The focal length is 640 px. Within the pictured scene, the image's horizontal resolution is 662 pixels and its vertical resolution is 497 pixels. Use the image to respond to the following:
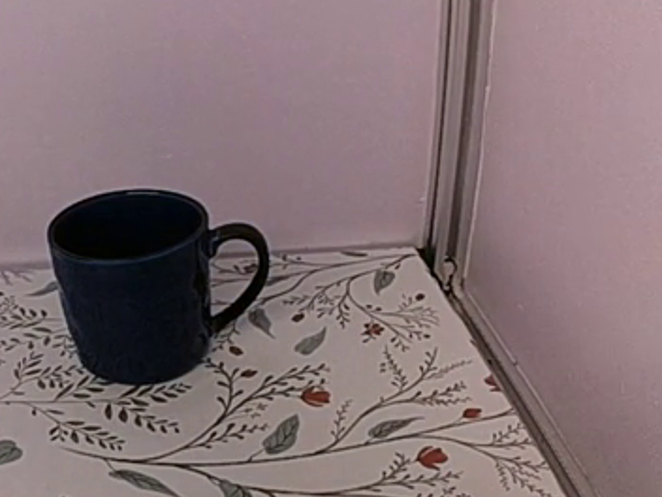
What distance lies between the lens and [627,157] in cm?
31.0

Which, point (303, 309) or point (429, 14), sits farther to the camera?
point (429, 14)

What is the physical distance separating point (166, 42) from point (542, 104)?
0.869 feet

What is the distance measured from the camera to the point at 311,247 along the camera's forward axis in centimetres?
53.7

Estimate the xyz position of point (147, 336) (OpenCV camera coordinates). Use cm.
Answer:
(-9.6, 4.6, 32.6)

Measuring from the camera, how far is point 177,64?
1.462 feet

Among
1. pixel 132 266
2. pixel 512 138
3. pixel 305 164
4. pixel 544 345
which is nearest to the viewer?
pixel 132 266

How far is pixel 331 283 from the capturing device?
45.2cm

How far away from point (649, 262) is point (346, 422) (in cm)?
17.6

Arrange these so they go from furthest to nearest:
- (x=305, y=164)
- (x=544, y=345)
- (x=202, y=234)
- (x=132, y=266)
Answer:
1. (x=305, y=164)
2. (x=544, y=345)
3. (x=202, y=234)
4. (x=132, y=266)

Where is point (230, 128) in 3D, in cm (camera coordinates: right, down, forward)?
(-7.6, -9.1, 47.6)

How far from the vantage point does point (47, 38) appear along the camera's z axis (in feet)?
1.361

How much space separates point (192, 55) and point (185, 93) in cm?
2.9

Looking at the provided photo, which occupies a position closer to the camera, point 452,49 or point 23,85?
point 23,85

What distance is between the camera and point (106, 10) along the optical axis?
16.36 inches

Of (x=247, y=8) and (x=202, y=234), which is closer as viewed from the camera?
(x=202, y=234)

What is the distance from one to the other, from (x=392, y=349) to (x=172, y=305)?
13.7 centimetres

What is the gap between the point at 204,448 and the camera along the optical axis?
305mm

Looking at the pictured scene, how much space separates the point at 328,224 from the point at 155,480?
29.1 centimetres

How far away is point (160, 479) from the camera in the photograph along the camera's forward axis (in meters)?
0.284

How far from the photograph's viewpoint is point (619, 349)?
0.325 m

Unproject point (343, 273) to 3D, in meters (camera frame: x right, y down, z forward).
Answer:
(0.009, 0.018, 0.463)

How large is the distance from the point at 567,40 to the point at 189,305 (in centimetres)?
26.8
